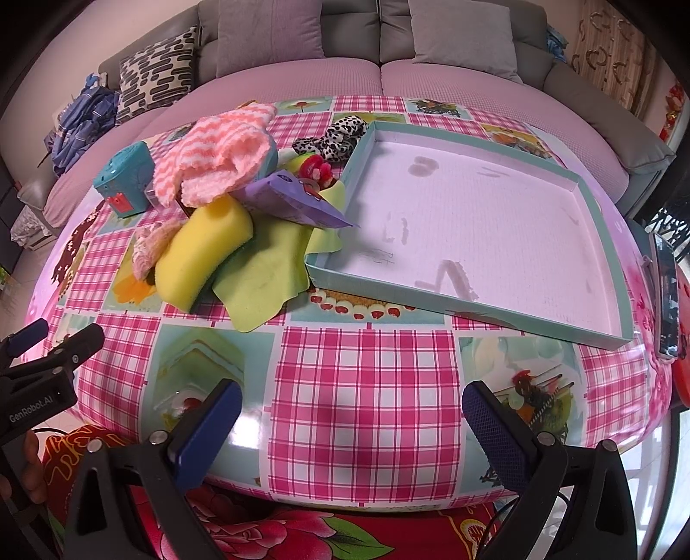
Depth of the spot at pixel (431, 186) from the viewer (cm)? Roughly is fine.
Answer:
Depth: 25 centimetres.
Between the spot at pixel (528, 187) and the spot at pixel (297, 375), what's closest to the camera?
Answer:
The spot at pixel (297, 375) is closer to the camera.
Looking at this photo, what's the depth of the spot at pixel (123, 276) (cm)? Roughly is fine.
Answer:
Looks like 23 centimetres.
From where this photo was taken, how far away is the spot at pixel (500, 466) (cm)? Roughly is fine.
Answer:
Depth: 7 centimetres.
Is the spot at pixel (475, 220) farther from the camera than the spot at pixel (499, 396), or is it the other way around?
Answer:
The spot at pixel (475, 220) is deeper.
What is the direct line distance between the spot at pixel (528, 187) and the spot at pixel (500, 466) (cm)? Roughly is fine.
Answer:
About 31 centimetres, straight-line.
